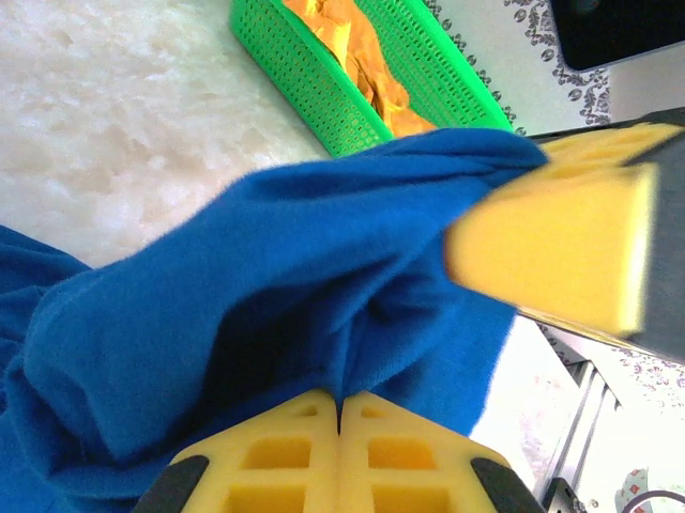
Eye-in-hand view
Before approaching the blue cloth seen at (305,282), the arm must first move 0.007 m left and 0.032 m up.
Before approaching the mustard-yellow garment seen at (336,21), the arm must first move 0.003 m left and 0.100 m up.
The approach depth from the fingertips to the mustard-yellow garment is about 0.367 m.
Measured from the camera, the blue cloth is 0.082 m away.
